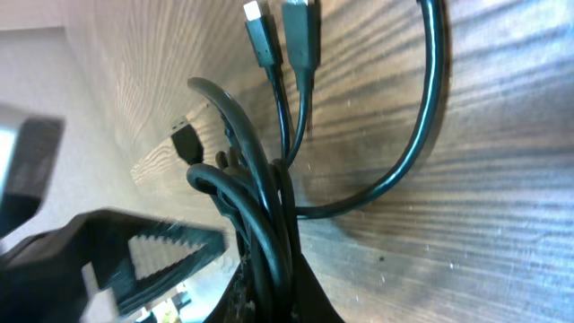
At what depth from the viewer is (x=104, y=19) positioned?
0.383m

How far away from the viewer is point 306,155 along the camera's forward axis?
0.524ft

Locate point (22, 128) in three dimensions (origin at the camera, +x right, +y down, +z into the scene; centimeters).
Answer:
(-9.1, -1.1, 10.0)

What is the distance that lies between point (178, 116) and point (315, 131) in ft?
0.645

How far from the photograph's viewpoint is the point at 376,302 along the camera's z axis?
0.533ft

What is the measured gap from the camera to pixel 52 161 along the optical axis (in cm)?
12.6

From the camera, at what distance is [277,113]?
0.540 feet

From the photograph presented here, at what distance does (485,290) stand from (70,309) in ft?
0.571

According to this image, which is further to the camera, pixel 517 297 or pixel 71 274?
pixel 71 274

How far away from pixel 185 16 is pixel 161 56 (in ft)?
0.264

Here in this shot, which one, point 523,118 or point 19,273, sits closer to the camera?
point 523,118

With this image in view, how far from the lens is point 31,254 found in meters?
0.127

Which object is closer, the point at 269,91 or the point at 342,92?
the point at 342,92

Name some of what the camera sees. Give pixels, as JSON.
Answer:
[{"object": "cables", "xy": [268, 223]}]

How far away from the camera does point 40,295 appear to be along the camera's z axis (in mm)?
117

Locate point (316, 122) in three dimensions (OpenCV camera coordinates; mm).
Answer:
(16, -18, 143)

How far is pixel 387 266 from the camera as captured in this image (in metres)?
0.145

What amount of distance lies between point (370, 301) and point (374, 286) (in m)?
0.014
